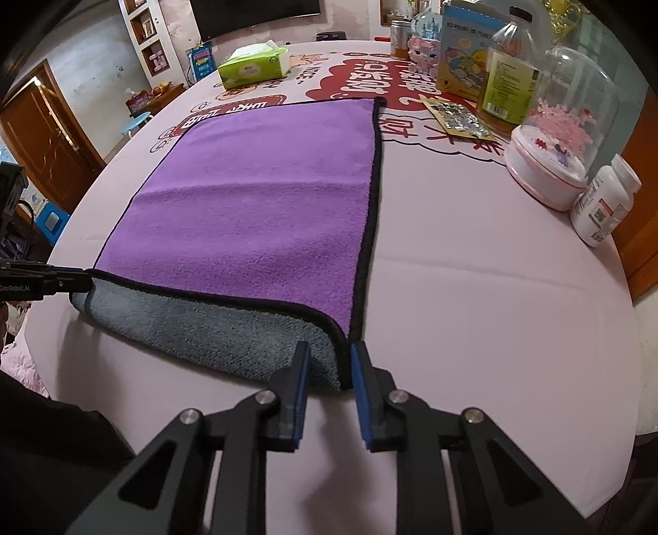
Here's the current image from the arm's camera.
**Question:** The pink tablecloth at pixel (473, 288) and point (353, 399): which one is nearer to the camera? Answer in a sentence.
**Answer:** Of the pink tablecloth at pixel (473, 288) and point (353, 399), the camera is closer to point (353, 399).

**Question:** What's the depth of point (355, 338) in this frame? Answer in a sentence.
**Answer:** The estimated depth of point (355, 338) from the camera is 14.1 cm.

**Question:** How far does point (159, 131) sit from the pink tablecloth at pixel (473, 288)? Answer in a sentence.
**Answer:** From the pink tablecloth at pixel (473, 288) to point (159, 131) it is 56.3 cm.

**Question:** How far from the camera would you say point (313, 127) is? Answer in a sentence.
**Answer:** Looking through the camera, point (313, 127) is about 24.7 cm away.

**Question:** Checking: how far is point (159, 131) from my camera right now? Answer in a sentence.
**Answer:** Seen from the camera, point (159, 131) lies at a depth of 34.3 cm.

